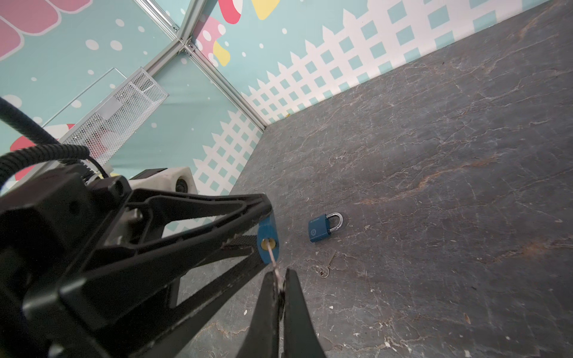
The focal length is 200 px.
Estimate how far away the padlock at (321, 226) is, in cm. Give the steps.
Actual span ~ 6.2 cm
Edge pixels: (308, 233), (342, 217)
Span in the image = sqrt((342 - 308)**2 + (233 - 217)**2) = 38 px
Distance = focal length * actual span / span in the image = 200 * 6.2 / 38 = 32.6 cm
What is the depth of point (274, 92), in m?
0.752
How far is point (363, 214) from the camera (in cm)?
30.8
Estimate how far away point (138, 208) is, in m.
0.104
